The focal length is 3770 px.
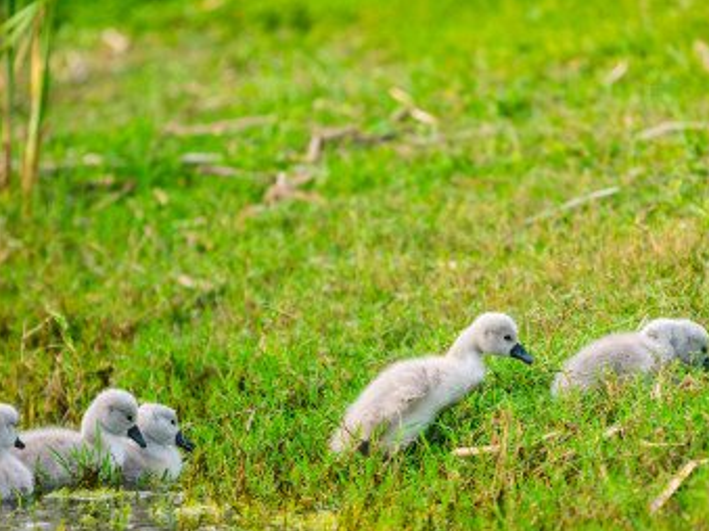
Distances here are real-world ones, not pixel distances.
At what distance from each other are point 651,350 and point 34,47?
7549 mm

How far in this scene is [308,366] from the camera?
15.4 metres

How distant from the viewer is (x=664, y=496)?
11.7 metres

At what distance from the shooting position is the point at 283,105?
24365mm

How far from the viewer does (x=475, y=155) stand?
21.1 m

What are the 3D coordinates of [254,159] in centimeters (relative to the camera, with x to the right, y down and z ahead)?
(-59, -62, 2229)

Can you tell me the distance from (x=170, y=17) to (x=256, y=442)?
17891 millimetres

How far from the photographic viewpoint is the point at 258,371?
1550 centimetres

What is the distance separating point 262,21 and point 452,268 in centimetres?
1286

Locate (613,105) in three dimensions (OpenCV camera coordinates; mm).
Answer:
(1500, -926, 21795)

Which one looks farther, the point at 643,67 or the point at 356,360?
the point at 643,67

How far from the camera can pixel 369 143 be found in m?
22.3

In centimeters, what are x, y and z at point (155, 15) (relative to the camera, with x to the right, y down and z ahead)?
(-168, -212, 3212)

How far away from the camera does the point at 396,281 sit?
57.4ft

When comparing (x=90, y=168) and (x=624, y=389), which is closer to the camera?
(x=624, y=389)

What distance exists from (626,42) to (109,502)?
10.9 meters

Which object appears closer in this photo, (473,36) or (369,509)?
(369,509)

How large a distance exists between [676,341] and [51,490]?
2385 mm

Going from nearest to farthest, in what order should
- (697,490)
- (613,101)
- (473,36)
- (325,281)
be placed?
(697,490), (325,281), (613,101), (473,36)

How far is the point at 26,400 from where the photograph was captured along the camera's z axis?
16.4 meters

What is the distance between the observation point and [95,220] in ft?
68.7

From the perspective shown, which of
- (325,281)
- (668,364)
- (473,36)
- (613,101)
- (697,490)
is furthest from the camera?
(473,36)

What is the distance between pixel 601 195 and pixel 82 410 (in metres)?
3.65
